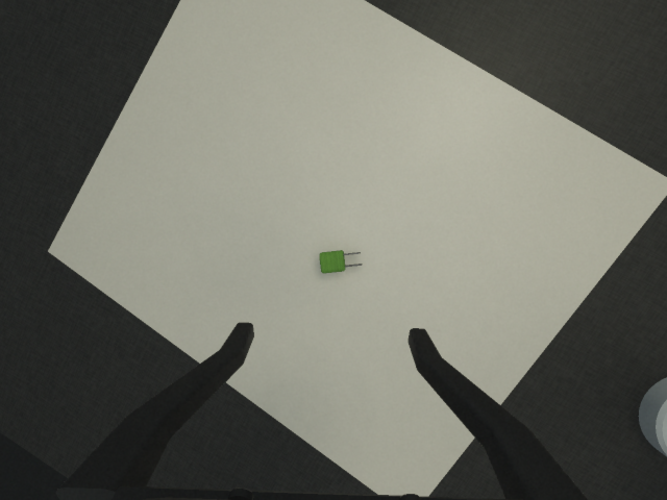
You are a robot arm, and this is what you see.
A string stretched from the plug located at (335, 261) to pixel (265, 238) would measure 9 centimetres.
The plug located at (335, 261) is at a depth of 30 centimetres.
The estimated depth of pixel (562, 111) from the camera is 28 centimetres.
The camera sees pixel (391, 123) at a depth of 30 centimetres.
A string stretched from pixel (227, 307) to pixel (391, 123) would measure 28 centimetres.
In this image, the depth of pixel (142, 33) is roughly 33 centimetres.
The camera's distance to pixel (379, 164) comes out to 31 centimetres.
The distance of pixel (142, 33) from pixel (394, 272) is about 41 centimetres.
